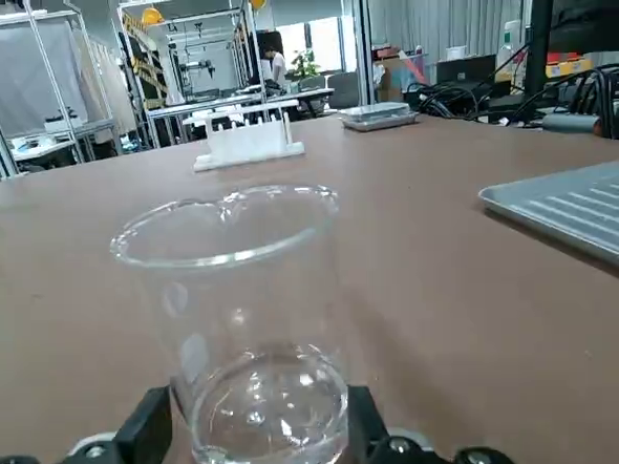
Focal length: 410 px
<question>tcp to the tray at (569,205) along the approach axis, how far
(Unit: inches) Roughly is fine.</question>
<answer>8 inches</answer>
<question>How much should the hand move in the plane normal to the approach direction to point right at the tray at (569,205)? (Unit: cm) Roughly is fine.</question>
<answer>Right: 25 centimetres; up: 7 centimetres</answer>
